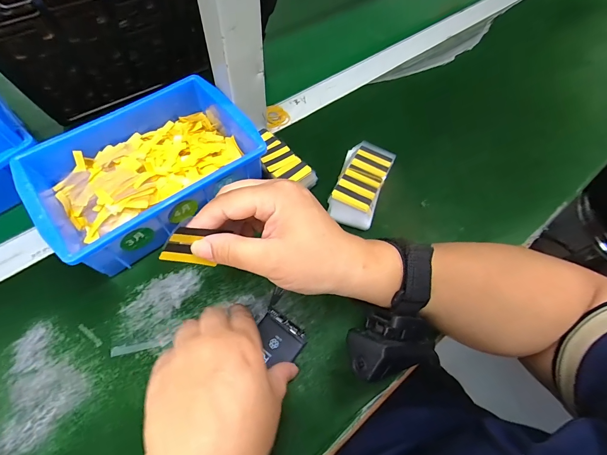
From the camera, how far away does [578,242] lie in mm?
906

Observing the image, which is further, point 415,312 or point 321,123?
point 321,123

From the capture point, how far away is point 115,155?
0.319m

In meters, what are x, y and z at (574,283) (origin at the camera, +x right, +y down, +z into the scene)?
(0.205, 0.043, 0.236)

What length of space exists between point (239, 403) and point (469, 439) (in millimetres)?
159

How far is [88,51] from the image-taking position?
30.6cm

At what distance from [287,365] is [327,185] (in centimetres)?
19.4

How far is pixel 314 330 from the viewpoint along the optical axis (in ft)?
0.924

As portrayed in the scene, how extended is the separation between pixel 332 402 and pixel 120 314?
0.658ft

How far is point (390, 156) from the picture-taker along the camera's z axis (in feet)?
1.164

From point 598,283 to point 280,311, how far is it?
0.861ft

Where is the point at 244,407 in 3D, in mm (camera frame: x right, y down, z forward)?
(-33, 101, 174)

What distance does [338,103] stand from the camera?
43.5 centimetres

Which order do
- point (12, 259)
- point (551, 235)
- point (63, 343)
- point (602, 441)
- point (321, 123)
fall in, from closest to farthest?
point (602, 441) < point (63, 343) < point (12, 259) < point (321, 123) < point (551, 235)

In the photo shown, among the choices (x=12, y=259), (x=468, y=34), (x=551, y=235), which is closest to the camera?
(x=12, y=259)

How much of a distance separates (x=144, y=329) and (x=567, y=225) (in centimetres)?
108.6

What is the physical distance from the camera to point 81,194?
0.298m

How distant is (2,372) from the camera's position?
253 millimetres

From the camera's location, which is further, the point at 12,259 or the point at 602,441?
the point at 12,259

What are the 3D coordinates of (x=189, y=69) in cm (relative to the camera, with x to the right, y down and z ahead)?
(-14.6, -20.2, 39.6)

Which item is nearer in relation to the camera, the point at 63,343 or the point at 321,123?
the point at 63,343

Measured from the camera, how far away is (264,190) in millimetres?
188

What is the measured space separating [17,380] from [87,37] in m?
0.304
